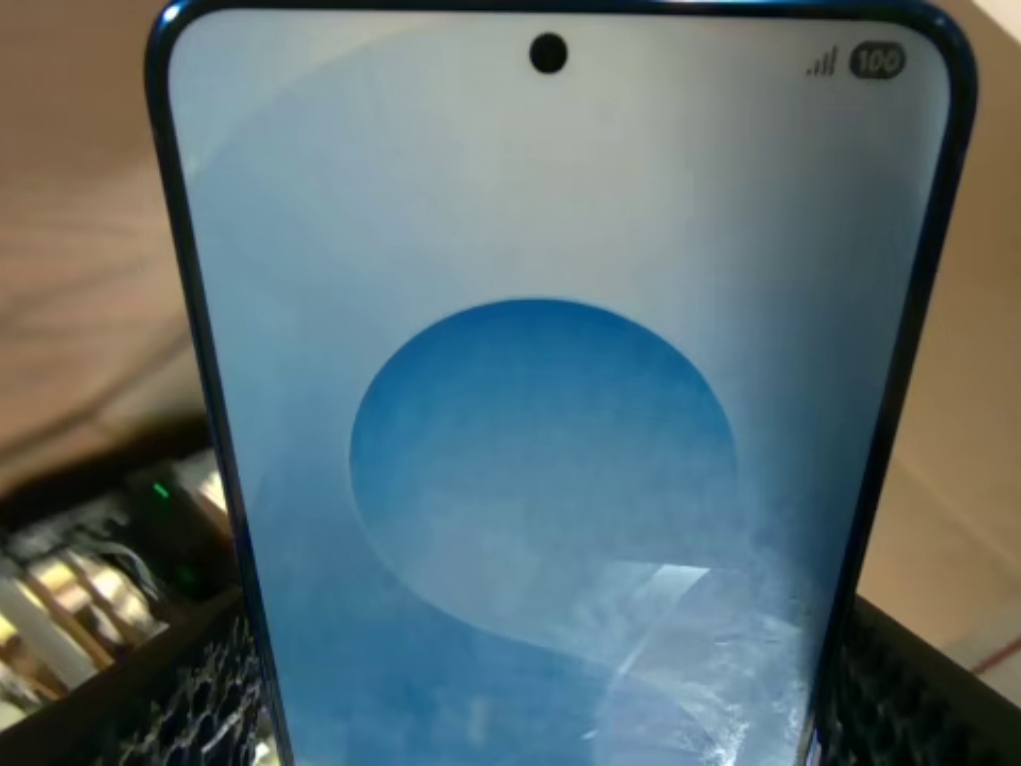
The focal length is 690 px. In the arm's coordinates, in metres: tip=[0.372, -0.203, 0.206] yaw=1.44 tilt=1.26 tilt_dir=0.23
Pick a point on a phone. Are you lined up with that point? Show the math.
Phone: at (560, 220)
Spot straight below the gripper: (542, 628)
Error right in the image: about 0.038 m
Error up in the image: about 0.027 m
Image right, in the arm's axes = (cos(yaw), sin(yaw)) = (cos(1.44), sin(1.44)) = (0.130, 0.991)
Image up, in the arm's axes = (-sin(yaw), cos(yaw)) = (-0.991, 0.130)
Move = error right * image right + error up * image up = 0.038 * (0.130, 0.991) + 0.027 * (-0.991, 0.130) = (-0.022, 0.041) m
Target = tip + move = (0.372, -0.203) + (-0.022, 0.041) = (0.350, -0.162) m
Distance to move = sqrt((-0.022)^2 + 0.041^2) = 0.047 m
Lined up (within 0.02 m)? 0.047 >= 0.02, so no
